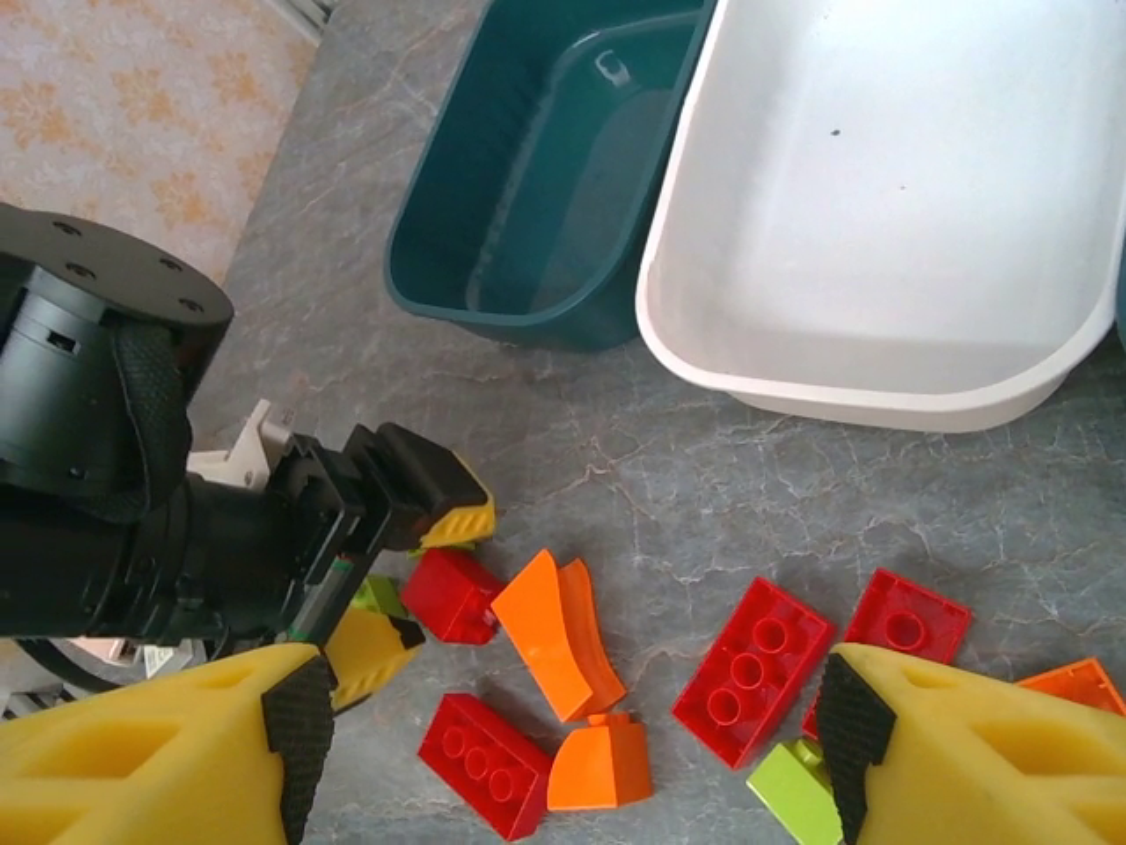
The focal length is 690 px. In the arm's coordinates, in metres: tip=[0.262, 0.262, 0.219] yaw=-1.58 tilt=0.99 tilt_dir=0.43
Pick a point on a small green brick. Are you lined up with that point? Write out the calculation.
Small green brick: at (787, 782)
Where the gripper would land, going straight down: (875, 697)
Error right in the image ~ -0.026 m
Error up in the image ~ -0.026 m
Image right, in the arm's axes = (cos(yaw), sin(yaw)) = (cos(-1.58), sin(-1.58)) = (-0.009, -1.000)
Image up, in the arm's axes = (-sin(yaw), cos(yaw)) = (1.000, -0.009)
Move = error right * image right + error up * image up = -0.026 * (-0.009, -1.000) + (-0.026) * (1.000, -0.009) = (-0.026, 0.026) m
Goal = tip + move = (0.262, 0.262) + (-0.026, 0.026) = (0.236, 0.288) m
Length of the move = sqrt((-0.026)**2 + 0.026**2) = 0.037 m
Lined up (within 0.02 m)? 0.037 >= 0.02, so no
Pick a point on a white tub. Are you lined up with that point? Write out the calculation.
White tub: at (885, 245)
Where the gripper would land, going straight down: (875, 697)
Error right in the image ~ 0.036 m
Error up in the image ~ 0.183 m
Image right, in the arm's axes = (cos(yaw), sin(yaw)) = (cos(-1.58), sin(-1.58)) = (-0.009, -1.000)
Image up, in the arm's axes = (-sin(yaw), cos(yaw)) = (1.000, -0.009)
Move = error right * image right + error up * image up = 0.036 * (-0.009, -1.000) + 0.183 * (1.000, -0.009) = (0.183, -0.038) m
Goal = tip + move = (0.262, 0.262) + (0.183, -0.038) = (0.445, 0.224) m
Length of the move = sqrt(0.183**2 + (-0.038)**2) = 0.187 m
Lined up (within 0.02 m)? 0.187 >= 0.02, so no
